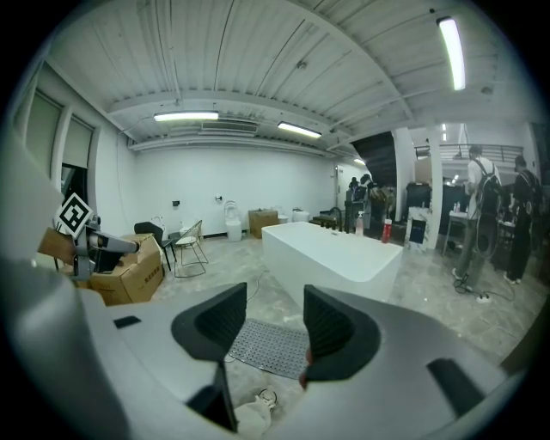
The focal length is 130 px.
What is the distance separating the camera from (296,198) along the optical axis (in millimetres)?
4409

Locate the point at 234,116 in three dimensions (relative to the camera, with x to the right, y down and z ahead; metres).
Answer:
(-0.940, -2.344, 2.342)

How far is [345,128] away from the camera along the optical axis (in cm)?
286.3

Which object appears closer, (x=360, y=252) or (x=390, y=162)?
(x=360, y=252)

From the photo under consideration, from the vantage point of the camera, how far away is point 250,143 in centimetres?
313.5

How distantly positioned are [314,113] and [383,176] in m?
3.282

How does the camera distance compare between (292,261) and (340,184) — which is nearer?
(292,261)

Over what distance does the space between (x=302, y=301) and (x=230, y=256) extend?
159.9 cm

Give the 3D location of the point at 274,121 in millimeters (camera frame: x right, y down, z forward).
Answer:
(-48, -2489, 2751)

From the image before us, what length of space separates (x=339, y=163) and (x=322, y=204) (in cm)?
214.4

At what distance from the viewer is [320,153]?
4180 millimetres

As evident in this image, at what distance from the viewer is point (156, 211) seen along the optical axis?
264.5 cm

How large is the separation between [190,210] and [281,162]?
3.060 meters

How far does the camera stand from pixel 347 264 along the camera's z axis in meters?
0.729

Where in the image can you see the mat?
[273,347]

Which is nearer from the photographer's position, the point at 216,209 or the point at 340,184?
the point at 216,209

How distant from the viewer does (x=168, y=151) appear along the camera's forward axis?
2564 mm

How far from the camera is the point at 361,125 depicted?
2681 mm
